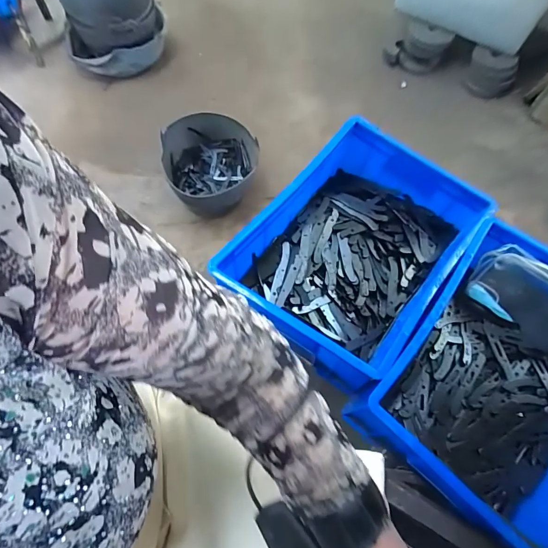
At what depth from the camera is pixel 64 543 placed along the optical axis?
0.487ft

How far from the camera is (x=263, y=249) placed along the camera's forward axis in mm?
640

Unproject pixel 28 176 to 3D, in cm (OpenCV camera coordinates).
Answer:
(-8.8, -3.3, 13.0)

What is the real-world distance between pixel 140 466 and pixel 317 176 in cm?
59.5

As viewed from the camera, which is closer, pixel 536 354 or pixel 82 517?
pixel 82 517

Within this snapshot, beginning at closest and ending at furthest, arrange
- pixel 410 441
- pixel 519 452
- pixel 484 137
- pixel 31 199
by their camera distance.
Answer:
1. pixel 31 199
2. pixel 410 441
3. pixel 519 452
4. pixel 484 137

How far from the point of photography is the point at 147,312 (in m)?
0.169

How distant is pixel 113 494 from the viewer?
0.560 feet

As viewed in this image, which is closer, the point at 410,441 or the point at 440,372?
the point at 410,441

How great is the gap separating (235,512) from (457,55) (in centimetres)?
232.0

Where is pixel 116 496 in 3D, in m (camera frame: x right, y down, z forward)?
(-0.086, 0.120, 0.172)

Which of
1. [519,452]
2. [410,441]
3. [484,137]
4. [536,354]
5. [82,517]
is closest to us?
[82,517]

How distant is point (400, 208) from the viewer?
725 millimetres

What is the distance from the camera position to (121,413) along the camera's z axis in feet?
0.650

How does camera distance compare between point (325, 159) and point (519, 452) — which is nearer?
point (519, 452)

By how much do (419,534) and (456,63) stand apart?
2.214m

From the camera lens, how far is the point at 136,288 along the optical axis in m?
0.165

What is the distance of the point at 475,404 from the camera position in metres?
0.544

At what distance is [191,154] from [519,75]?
164.5 centimetres

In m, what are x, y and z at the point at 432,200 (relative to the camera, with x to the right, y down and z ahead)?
(0.302, -0.133, 0.712)

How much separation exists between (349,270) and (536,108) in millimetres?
1815

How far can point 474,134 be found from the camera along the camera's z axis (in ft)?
6.214

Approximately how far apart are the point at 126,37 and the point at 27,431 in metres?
2.187
